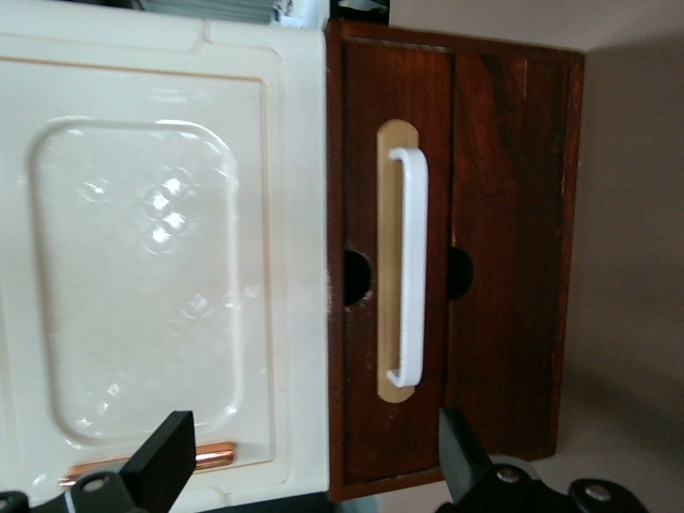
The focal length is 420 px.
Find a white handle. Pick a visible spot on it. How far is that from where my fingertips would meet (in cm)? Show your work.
Where the fingertips would meet: pixel (314, 395), depth ≈ 16.3 cm
White handle: pixel (414, 213), depth ≈ 26.9 cm
Ahead = object depth - fingertip depth = 26.9 - 16.3 = 10.6 cm
Right of the fingertips ≈ 5.7 cm
Down from the fingertips ≈ -8.4 cm
Distance = √(ahead² + right² + down²) = √(10.6² + 5.7² + (-8.4)²) = 14.7 cm
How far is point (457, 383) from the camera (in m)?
0.334
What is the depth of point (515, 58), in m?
0.302
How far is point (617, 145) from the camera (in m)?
0.290
